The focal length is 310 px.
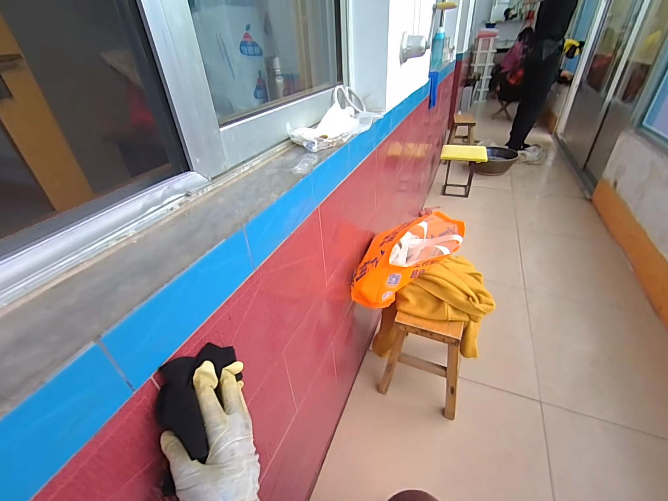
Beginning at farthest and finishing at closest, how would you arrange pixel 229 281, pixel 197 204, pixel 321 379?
pixel 321 379
pixel 197 204
pixel 229 281

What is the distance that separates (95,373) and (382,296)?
2.153 feet

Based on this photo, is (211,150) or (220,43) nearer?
(211,150)

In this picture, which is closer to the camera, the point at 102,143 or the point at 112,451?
the point at 112,451

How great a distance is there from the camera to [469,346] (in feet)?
3.032

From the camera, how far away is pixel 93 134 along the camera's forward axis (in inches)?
51.09

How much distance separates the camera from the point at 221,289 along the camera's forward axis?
38.6 cm

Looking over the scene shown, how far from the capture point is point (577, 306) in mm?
1367

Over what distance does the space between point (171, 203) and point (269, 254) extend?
154 mm

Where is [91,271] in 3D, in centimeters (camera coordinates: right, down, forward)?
(-26.4, 2.3, 34.0)

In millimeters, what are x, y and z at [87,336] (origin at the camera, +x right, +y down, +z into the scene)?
(-204, 72, 259)

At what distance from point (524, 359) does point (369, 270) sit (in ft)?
2.624

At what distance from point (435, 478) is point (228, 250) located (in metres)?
0.904

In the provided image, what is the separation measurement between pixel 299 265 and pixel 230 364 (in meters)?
0.227

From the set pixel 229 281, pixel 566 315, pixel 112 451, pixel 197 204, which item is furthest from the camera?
pixel 566 315

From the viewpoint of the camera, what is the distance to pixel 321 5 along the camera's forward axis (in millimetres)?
793

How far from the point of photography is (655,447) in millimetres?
882

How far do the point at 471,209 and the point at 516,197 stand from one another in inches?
15.42

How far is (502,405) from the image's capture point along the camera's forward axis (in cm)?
101.0

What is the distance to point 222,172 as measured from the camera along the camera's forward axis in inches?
20.36

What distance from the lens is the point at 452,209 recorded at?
7.078 ft

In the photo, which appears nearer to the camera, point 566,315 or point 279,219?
point 279,219

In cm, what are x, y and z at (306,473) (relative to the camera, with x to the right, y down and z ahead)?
(-7.1, 57.5, 80.4)
